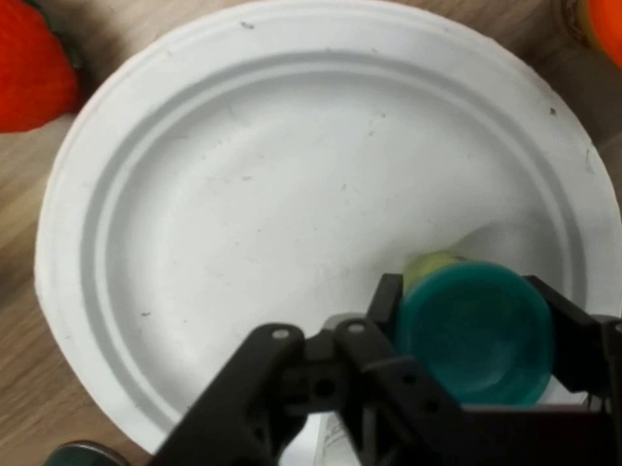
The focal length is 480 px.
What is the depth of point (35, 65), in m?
0.14
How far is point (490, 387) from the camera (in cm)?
14.2
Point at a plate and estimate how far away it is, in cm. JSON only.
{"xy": [322, 140], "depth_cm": 17.2}
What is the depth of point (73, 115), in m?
0.18
